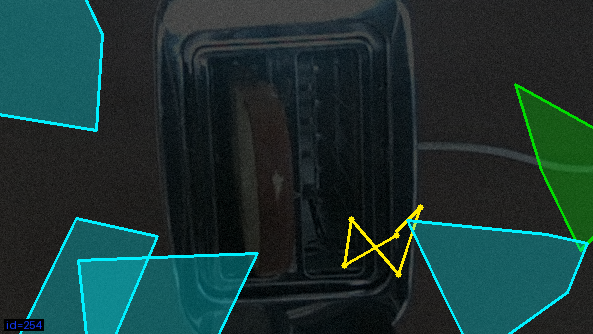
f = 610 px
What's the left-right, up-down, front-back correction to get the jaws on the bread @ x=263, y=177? 3.4 cm right / 0.3 cm up / 14.8 cm forward
